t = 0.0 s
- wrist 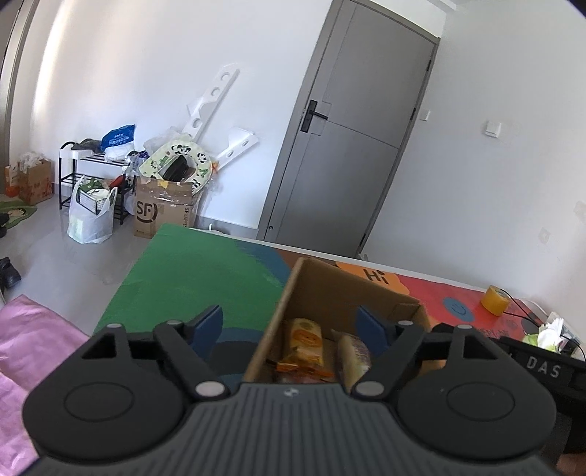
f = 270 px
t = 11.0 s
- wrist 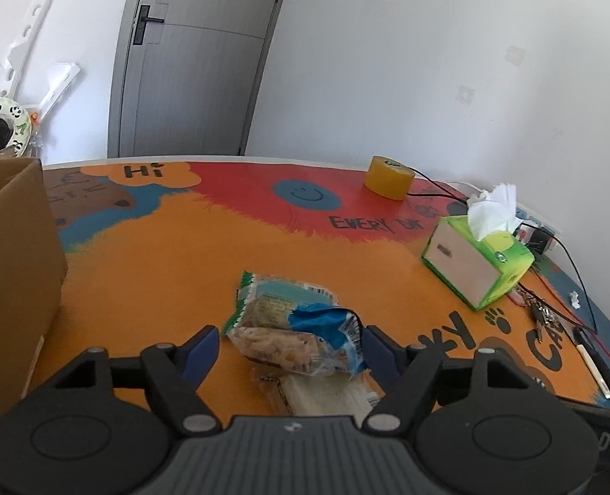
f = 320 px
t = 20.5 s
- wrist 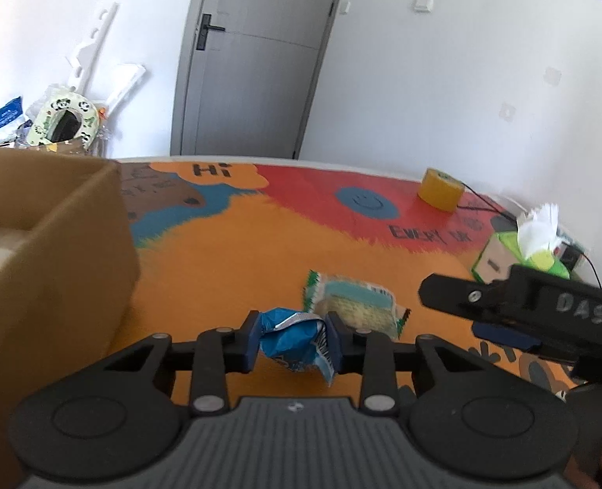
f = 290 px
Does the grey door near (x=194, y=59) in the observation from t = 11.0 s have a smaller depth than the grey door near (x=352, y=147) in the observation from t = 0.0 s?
yes
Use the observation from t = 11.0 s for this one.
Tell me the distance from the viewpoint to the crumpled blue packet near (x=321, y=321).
0.16 meters
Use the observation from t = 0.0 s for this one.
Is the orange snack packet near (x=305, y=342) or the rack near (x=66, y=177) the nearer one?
the orange snack packet
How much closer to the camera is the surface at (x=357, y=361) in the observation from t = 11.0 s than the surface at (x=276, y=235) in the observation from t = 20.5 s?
0.13 meters
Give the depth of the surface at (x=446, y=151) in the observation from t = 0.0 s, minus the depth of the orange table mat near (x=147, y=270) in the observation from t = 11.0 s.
1.14 meters
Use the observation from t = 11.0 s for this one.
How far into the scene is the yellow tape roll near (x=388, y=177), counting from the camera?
0.48 meters
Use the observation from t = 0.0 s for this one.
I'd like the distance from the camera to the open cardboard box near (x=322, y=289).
0.30 meters
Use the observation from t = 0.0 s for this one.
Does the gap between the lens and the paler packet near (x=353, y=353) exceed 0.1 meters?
yes
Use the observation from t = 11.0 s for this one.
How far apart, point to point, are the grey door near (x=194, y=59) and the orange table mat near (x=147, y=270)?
1.66 meters
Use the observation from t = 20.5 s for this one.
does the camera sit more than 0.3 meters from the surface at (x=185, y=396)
no
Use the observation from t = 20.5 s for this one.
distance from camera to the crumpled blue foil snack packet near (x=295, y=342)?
0.13 meters
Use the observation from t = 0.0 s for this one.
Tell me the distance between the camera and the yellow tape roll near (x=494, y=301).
0.54 meters
